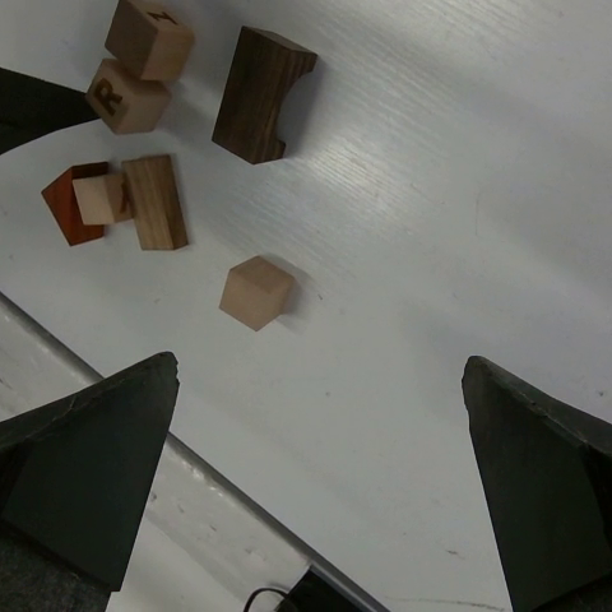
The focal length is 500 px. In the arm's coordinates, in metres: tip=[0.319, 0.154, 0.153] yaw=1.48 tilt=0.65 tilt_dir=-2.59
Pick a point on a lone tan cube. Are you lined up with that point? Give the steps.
Lone tan cube: pixel (255, 292)
Where the gripper would land, going straight down: (438, 251)
Gap right in the image ≈ -0.099 m
Gap up in the image ≈ -0.029 m
Image right, in the arm's axes = (cos(yaw), sin(yaw)) = (cos(1.48), sin(1.48)) = (0.091, 0.996)
Image up, in the arm's axes = (-sin(yaw), cos(yaw)) = (-0.996, 0.091)
Move = gap right × image right + gap up × image up = -0.099 × (0.091, 0.996) + (-0.029) × (-0.996, 0.091) = (0.020, -0.101) m
Goal = tip + move = (0.319, 0.154) + (0.020, -0.101) = (0.339, 0.053) m
Distance to move = √(0.020² + (-0.101)²) = 0.103 m
Lined up (within 0.02 m)? 0.103 ≥ 0.02, so no
